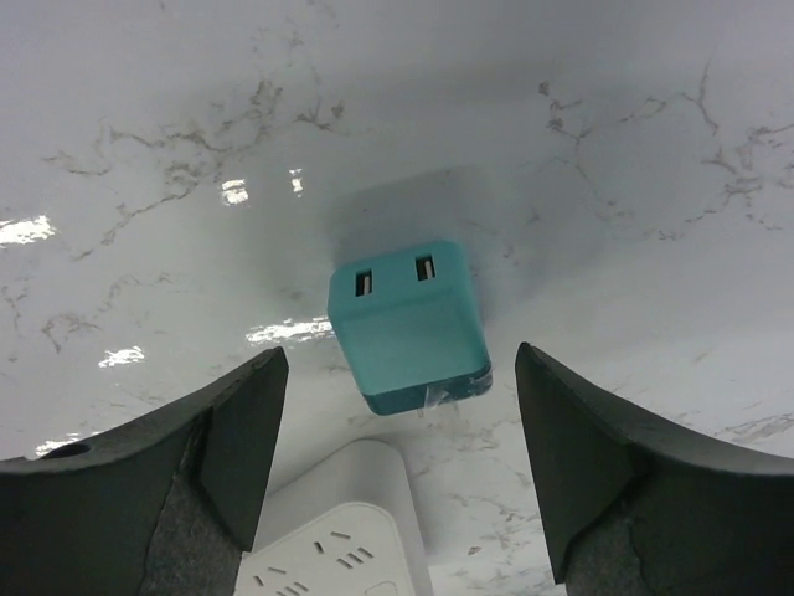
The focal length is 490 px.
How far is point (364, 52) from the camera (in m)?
0.112
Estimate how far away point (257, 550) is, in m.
0.203
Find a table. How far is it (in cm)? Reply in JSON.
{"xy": [596, 149], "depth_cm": 13.1}
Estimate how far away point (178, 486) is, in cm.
8.0
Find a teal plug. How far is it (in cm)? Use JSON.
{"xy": [408, 325], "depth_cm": 13.2}
